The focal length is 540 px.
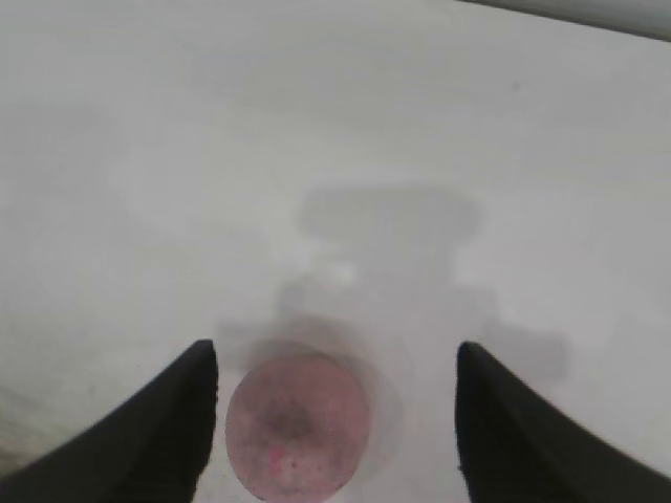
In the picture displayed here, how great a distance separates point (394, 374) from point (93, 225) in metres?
0.169

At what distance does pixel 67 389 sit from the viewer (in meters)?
0.271

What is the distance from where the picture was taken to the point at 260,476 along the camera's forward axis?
8.42 inches

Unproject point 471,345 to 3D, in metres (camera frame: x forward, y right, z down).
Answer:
(0.251, 0.062, 0.049)

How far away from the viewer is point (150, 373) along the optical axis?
0.877 feet

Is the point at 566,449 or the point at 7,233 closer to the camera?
the point at 566,449

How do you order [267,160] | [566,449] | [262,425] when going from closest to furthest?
1. [566,449]
2. [262,425]
3. [267,160]

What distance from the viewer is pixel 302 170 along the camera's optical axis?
0.268m

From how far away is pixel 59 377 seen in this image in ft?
0.892

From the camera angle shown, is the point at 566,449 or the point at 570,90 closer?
the point at 566,449

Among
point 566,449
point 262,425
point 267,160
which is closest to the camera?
point 566,449

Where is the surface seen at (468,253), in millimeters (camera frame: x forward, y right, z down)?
(256, 62, 6)

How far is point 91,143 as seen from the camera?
0.923 feet

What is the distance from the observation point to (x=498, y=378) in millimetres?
102

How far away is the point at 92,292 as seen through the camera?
27.4 cm

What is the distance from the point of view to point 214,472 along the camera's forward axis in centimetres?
25.8

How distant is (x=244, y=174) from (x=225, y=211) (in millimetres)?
21

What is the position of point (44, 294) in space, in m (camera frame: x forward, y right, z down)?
(0.277, -0.150, 0.028)

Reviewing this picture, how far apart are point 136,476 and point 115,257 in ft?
0.712

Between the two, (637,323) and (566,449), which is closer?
(566,449)

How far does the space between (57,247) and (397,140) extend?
18.2 centimetres

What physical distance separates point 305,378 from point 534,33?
0.197m

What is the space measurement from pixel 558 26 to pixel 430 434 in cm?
20.4
